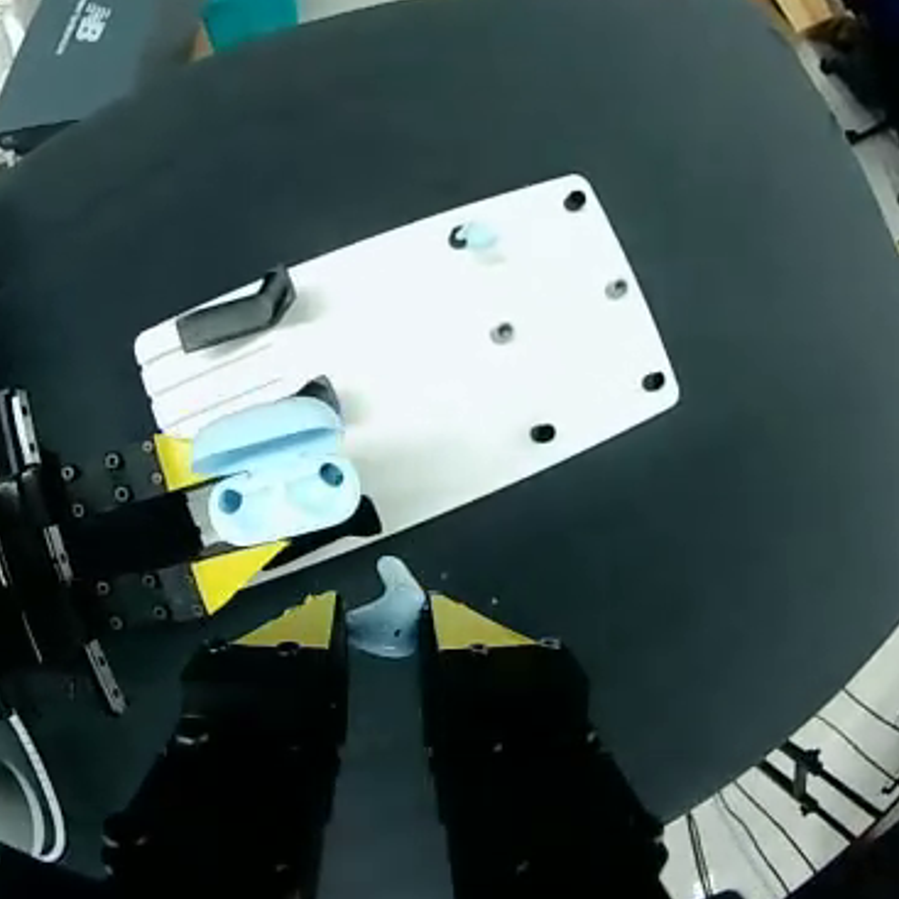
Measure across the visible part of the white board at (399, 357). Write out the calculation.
Actual span: about 15.8 cm
Endpoints: (355, 246), (458, 505)
Span in the image = sqrt((458 - 355)^2 + (505 - 246)^2) = 279 px
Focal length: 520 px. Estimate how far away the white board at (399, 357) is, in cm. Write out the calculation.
Depth = focal length * actual span / span in the image = 520 * 15.8 / 279 = 29.4 cm
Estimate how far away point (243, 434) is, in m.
0.150
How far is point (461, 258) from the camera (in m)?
0.287
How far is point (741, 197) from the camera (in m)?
0.305
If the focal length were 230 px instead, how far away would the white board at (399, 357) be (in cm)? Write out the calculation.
Depth = focal length * actual span / span in the image = 230 * 15.8 / 279 = 13.0 cm
